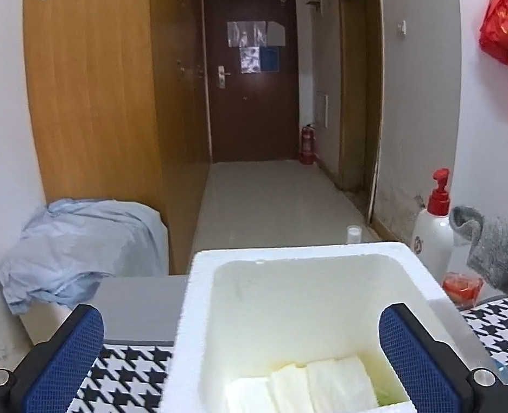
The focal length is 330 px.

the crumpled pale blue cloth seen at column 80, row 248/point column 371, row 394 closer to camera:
Point column 371, row 394
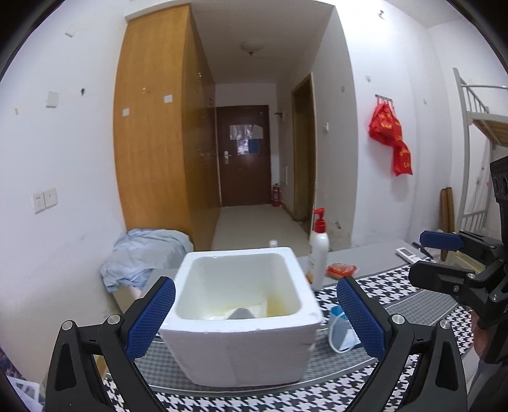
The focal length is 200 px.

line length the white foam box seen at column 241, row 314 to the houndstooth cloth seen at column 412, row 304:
16.2 inches
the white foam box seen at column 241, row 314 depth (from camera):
10.3 inches
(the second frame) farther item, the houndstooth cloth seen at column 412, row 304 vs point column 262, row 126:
Point column 262, row 126
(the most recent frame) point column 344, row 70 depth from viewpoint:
43.9 inches
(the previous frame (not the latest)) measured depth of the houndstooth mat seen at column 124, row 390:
12.0 inches
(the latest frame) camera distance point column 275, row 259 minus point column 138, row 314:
9.7 inches
